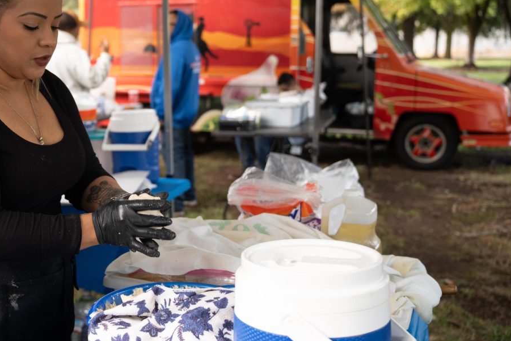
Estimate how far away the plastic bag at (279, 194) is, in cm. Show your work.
Opposite edges: (231, 183), (317, 208)
Real size ≈ 36.4 cm
Size in the image = √((317 - 231)² + (208 - 183)²) = 90 px
Focal length ≈ 640 px
Distance = focal length · real size / size in the image = 640 · 36.4 / 90 = 258.8 cm
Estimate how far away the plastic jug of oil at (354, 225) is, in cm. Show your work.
Opposite edges: (321, 222), (377, 222)
Real size ≈ 21.4 cm
Size in the image = 377 - 321 = 56 px
Distance = focal length · real size / size in the image = 640 · 21.4 / 56 = 244.6 cm
